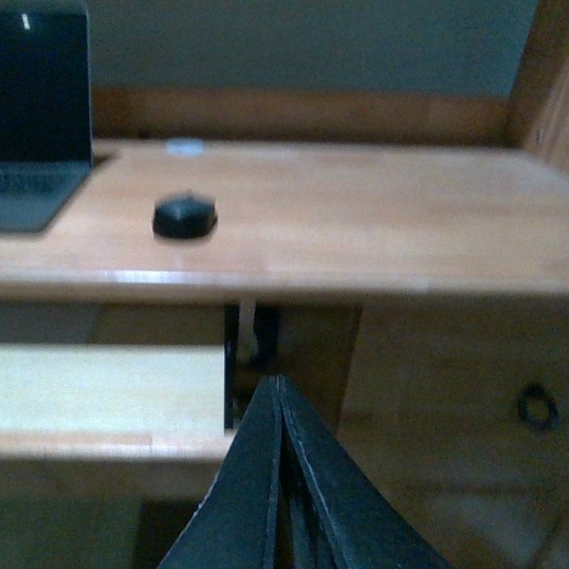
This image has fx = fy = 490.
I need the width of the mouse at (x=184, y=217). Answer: 6.5 cm
